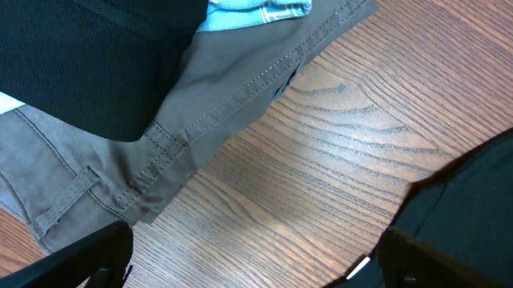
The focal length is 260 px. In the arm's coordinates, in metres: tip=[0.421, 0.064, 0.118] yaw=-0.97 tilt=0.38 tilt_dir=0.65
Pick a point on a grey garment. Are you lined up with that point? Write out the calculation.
Grey garment: at (82, 180)
Spot straight below the gripper: (259, 173)
Offset right in the image ≈ -0.101 m
Offset up in the image ≈ 0.008 m (measured in the arm's xy plane; from this camera angle, the point appears below the landing spot)
Image right, in the arm's axes = (cos(yaw), sin(yaw)) = (cos(-0.97), sin(-0.97)) = (0.565, -0.825)
Image up, in the arm's axes = (-sin(yaw), cos(yaw)) = (0.825, 0.565)
Move = offset right * image right + offset up * image up = -0.101 * (0.565, -0.825) + 0.008 * (0.825, 0.565) = (-0.050, 0.088) m
New position = tip + move = (0.421, 0.064) + (-0.050, 0.088) = (0.371, 0.152) m
Distance to move = sqrt((-0.050)^2 + 0.088^2) = 0.101 m
Lined up (within 0.02 m)? 0.101 >= 0.02, so no
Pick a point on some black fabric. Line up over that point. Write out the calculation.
Black fabric: at (91, 50)
Spot straight below the gripper: (259, 173)
Offset right in the image ≈ -0.072 m
Offset up in the image ≈ 0.072 m
Image right, in the arm's axes = (cos(yaw), sin(yaw)) = (cos(-0.97), sin(-0.97)) = (0.565, -0.825)
Image up, in the arm's axes = (-sin(yaw), cos(yaw)) = (0.825, 0.565)
Move = offset right * image right + offset up * image up = -0.072 * (0.565, -0.825) + 0.072 * (0.825, 0.565) = (0.019, 0.100) m
New position = tip + move = (0.421, 0.064) + (0.019, 0.100) = (0.440, 0.164) m
Distance to move = sqrt(0.019^2 + 0.100^2) = 0.102 m
Already lined up (within 0.02 m)? 0.102 >= 0.02, so no
